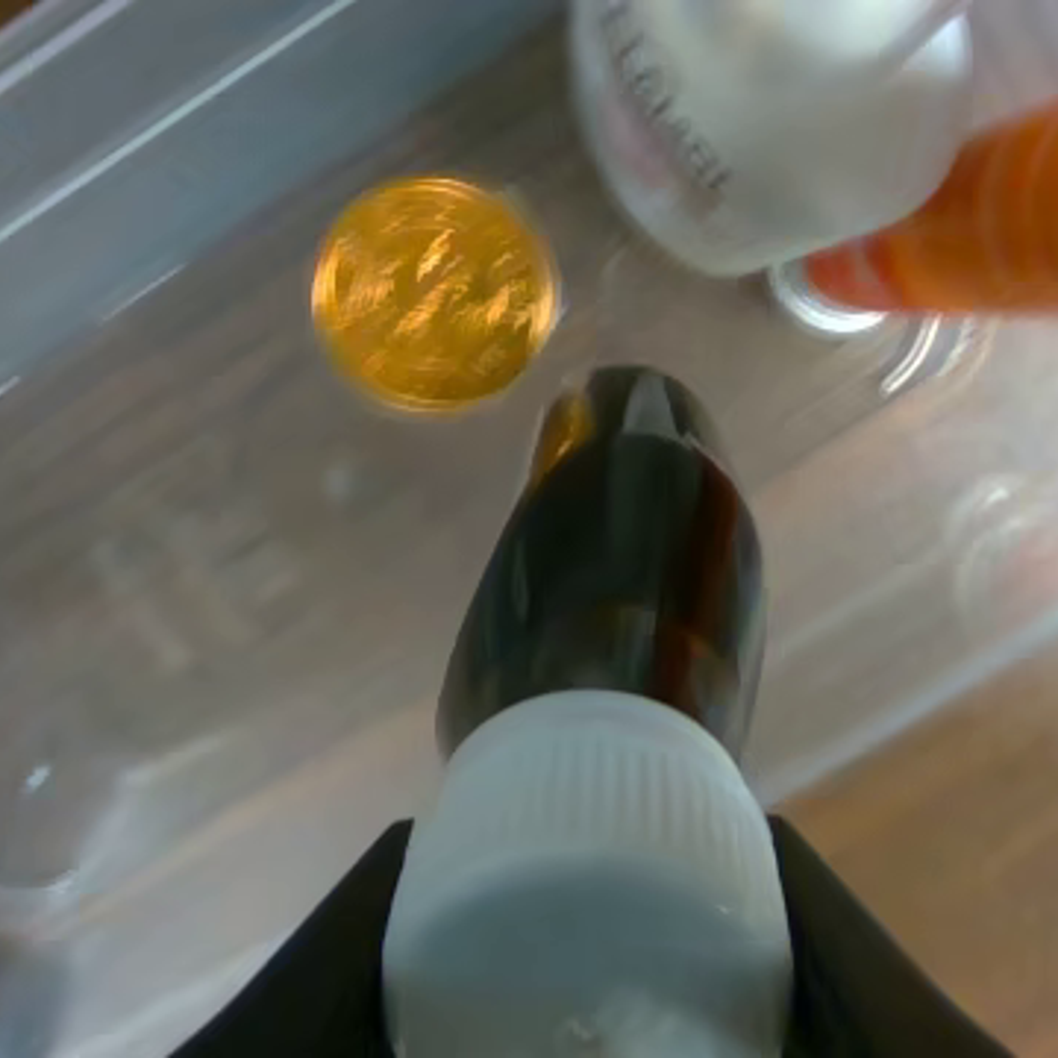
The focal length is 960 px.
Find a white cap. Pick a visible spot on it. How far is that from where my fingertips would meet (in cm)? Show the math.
Where the fingertips would meet: pixel (592, 869), depth ≈ 9.5 cm
White cap: pixel (586, 924), depth ≈ 7.0 cm
Forward = object depth - fingertip depth = 7.0 - 9.5 = -2.5 cm
Right of the fingertips ≈ 0.0 cm
Down from the fingertips ≈ -0.5 cm
Straight-line distance = √(forward² + right² + down²) = √((-2.5)² + 0.0² + (-0.5)²) = 2.5 cm
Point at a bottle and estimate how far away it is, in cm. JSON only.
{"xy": [768, 107], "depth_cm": 12.1}
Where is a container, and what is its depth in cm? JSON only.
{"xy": [72, 559], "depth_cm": 22.3}
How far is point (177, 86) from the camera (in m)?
0.20
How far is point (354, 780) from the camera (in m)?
0.24
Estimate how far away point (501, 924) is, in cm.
7.0
